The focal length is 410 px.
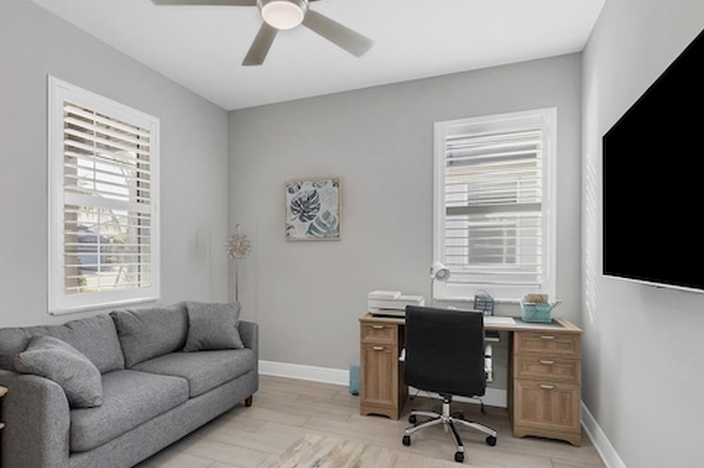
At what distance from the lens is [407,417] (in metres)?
3.30

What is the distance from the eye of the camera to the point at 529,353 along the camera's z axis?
2991 mm

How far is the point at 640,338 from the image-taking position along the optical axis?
217 centimetres

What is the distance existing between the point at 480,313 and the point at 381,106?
233 cm

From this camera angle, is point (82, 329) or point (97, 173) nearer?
point (82, 329)

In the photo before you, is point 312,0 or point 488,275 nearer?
point 312,0

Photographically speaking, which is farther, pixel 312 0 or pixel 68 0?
pixel 68 0

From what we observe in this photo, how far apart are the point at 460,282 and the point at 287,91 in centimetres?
252

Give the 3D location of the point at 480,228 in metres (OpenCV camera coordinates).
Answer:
(1.13, -0.03, 3.76)

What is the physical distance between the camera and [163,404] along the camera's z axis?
2.36 metres

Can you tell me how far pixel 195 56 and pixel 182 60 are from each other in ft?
0.53

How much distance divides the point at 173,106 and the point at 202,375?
2584 mm

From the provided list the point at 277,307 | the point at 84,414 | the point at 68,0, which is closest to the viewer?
the point at 84,414

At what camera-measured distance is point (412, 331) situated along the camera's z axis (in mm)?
2805

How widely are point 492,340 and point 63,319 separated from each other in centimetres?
317

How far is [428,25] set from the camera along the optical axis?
309 cm

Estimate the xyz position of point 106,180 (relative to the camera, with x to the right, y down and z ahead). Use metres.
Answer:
(-1.97, -0.42, 3.17)

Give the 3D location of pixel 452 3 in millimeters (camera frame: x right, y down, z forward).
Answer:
(644, -1489, 2840)

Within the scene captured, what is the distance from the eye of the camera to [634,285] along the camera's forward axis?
2.27m

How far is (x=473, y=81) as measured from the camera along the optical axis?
384cm

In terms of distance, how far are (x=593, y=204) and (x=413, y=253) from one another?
146 centimetres

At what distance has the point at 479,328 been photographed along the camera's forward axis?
8.63 ft

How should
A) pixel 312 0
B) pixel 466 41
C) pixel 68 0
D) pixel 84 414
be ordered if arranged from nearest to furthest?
1. pixel 84 414
2. pixel 312 0
3. pixel 68 0
4. pixel 466 41
